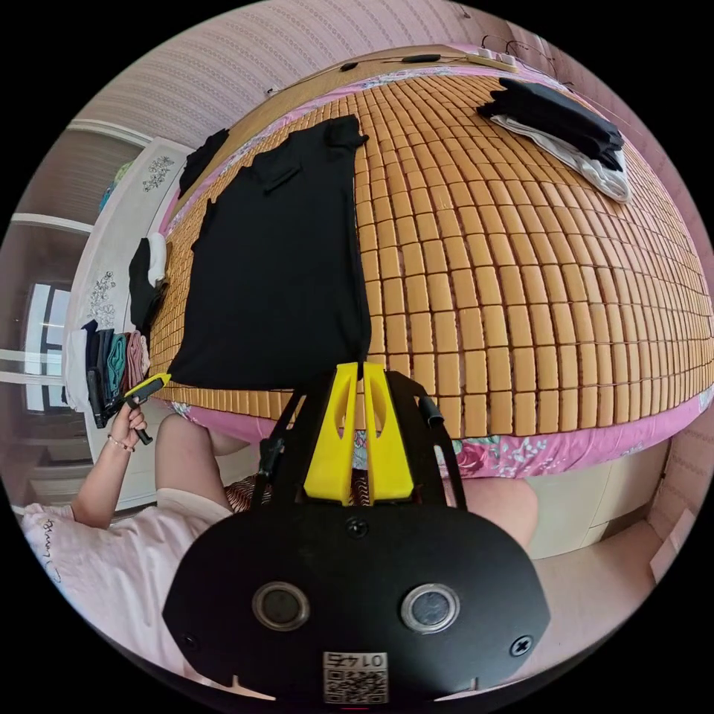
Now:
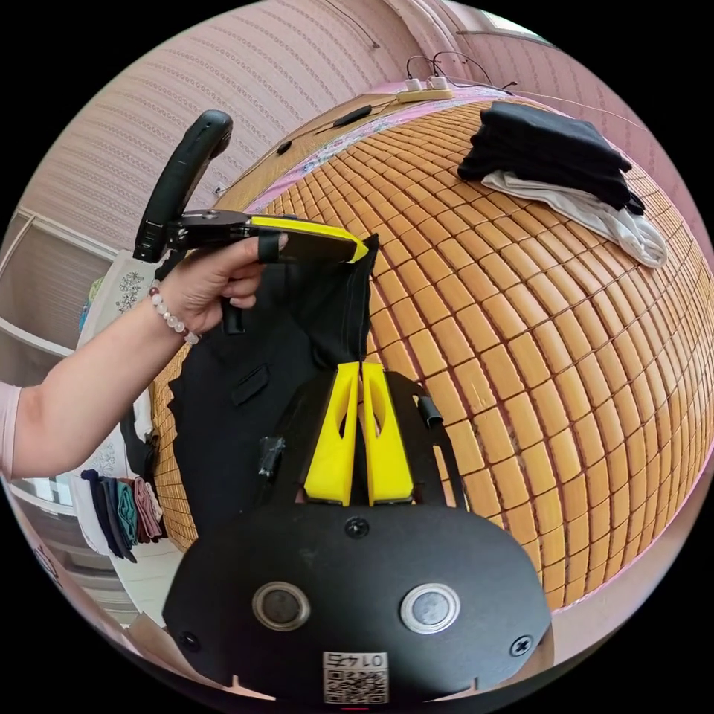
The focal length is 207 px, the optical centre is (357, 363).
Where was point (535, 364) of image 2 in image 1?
[486, 197]
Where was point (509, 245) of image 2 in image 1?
[490, 148]
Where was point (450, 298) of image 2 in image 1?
[440, 161]
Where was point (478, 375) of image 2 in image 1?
[446, 194]
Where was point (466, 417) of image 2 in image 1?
[433, 212]
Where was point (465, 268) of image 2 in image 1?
[456, 151]
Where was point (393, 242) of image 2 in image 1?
[416, 134]
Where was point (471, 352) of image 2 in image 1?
[445, 184]
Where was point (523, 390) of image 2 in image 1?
[474, 206]
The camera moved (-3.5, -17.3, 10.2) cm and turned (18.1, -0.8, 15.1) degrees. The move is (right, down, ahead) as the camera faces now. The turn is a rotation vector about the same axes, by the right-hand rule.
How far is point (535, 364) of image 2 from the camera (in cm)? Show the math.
In image 1: (486, 197)
Lens distortion: too large to triangulate
Depth: about 13.1 cm
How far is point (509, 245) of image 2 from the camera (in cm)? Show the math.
In image 1: (490, 148)
Lens distortion: too large to triangulate
Depth: about 15.7 cm
